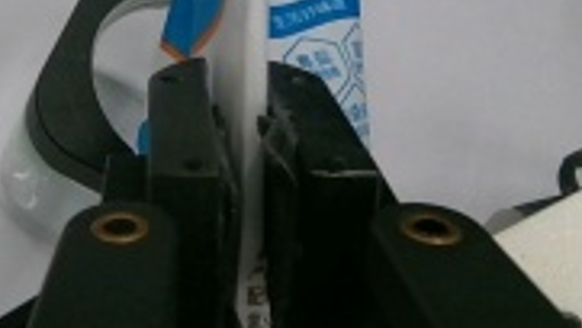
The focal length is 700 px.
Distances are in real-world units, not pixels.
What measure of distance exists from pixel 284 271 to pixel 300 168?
0.042 ft

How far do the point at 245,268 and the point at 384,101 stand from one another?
0.800ft

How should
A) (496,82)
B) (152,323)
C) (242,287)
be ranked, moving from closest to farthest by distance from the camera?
(152,323), (242,287), (496,82)

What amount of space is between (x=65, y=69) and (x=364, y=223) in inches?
4.37

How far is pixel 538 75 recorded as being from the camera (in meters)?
0.39

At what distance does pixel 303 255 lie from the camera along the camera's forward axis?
0.08m

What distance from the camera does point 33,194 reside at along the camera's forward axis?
0.23 metres

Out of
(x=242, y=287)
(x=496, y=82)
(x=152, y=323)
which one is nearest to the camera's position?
(x=152, y=323)

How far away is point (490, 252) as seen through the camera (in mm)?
76

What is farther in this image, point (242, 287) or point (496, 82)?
point (496, 82)

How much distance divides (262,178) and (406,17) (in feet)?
0.91

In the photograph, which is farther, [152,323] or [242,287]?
[242,287]

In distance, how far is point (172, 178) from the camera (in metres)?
0.08

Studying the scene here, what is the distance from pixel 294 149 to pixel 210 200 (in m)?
0.01

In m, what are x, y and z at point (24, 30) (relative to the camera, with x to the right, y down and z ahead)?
(-0.102, -0.051, 0.252)

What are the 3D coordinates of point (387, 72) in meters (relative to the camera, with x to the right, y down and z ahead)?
(0.043, -0.043, 0.336)

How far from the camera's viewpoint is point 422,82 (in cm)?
34.5

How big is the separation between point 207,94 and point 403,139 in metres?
0.23

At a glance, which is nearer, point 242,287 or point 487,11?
point 242,287

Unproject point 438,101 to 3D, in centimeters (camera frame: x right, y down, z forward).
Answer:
(6.8, -3.0, 34.5)

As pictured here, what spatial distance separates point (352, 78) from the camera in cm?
13.5

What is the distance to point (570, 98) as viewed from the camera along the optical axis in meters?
0.39

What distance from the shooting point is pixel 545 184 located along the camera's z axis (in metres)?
0.36
